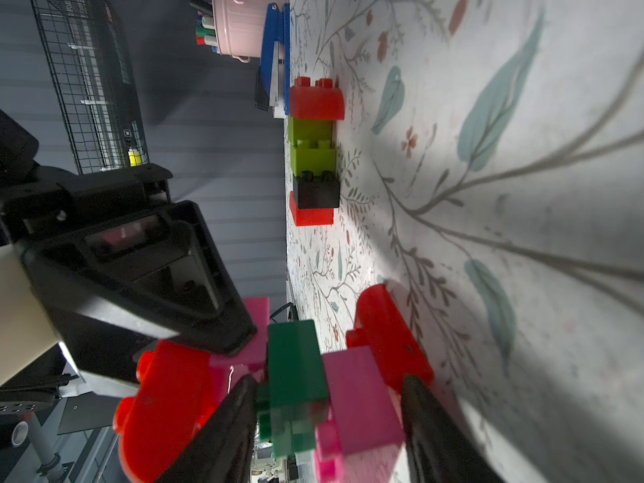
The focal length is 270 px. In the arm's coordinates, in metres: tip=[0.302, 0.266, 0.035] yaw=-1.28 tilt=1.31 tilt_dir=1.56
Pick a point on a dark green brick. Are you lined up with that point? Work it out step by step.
Dark green brick: pixel (294, 360)
Where the gripper would land if it went straight down: (335, 391)
Offset right in the image: about -0.010 m
Offset up in the image: about 0.007 m
Image right, in the arm's axes = (cos(yaw), sin(yaw)) = (cos(-1.28), sin(-1.28)) = (0.287, -0.958)
Image up, in the arm's axes = (-sin(yaw), cos(yaw)) = (0.958, 0.287)
Move = offset right * image right + offset up * image up = -0.010 * (0.287, -0.958) + 0.007 * (0.958, 0.287) = (0.004, 0.012) m
Goal = tip + move = (0.302, 0.266) + (0.004, 0.012) = (0.306, 0.278) m
Length of the move = sqrt(0.004^2 + 0.012^2) = 0.013 m
Lined up (within 0.02 m)? 0.013 < 0.02, so yes
